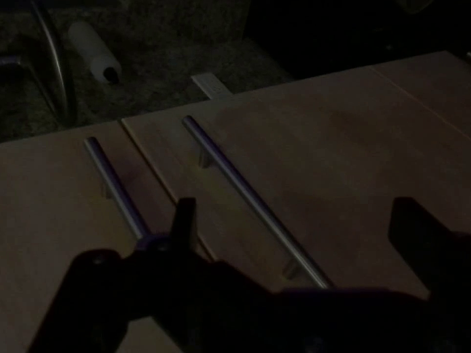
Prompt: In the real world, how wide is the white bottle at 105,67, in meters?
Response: 0.059m

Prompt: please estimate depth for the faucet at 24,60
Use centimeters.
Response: 76.5cm

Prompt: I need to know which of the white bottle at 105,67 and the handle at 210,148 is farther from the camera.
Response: the white bottle

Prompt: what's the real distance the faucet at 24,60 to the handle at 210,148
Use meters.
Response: 0.656m

